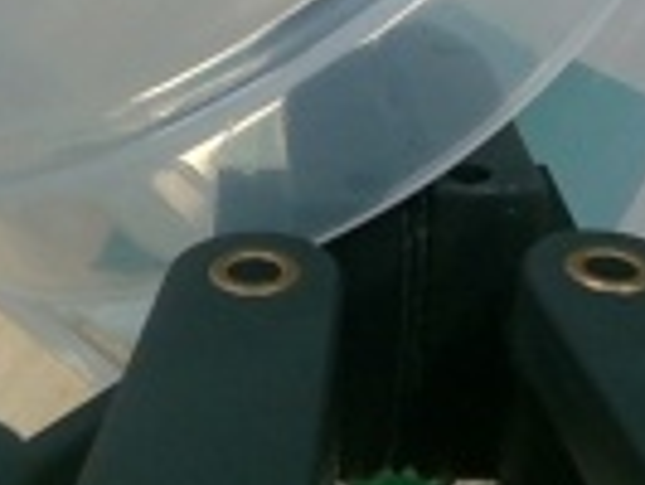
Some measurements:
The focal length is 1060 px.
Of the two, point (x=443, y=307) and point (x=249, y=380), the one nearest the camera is point (x=249, y=380).
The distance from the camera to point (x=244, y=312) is 77 mm.
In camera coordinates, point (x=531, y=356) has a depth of 78 mm.
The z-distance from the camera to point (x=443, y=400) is 95 mm.
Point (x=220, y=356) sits 72 mm from the camera.
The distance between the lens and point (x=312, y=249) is 85 mm.
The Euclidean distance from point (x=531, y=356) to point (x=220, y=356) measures 23 mm.
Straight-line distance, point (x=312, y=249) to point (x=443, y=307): 15 mm.
